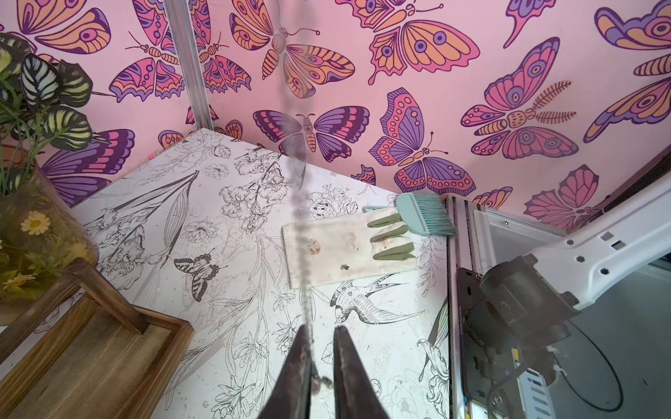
Tell me if the teal brush at (423,211) is wider than 24cm.
Nope
distance camera the teal brush at (423,211)
Roughly 53.8cm
